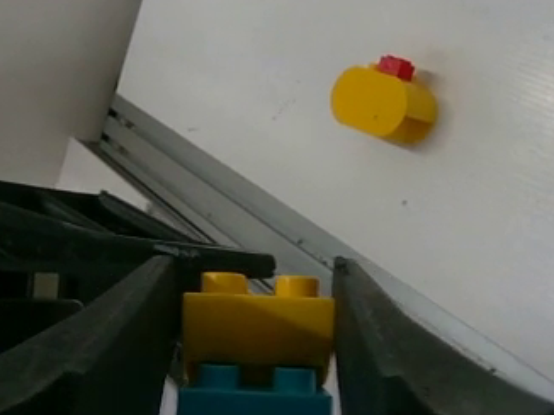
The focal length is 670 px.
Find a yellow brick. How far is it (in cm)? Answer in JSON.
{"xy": [233, 325], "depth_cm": 13.6}
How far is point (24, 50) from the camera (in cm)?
70.3
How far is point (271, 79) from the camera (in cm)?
53.2
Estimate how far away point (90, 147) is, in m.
0.74
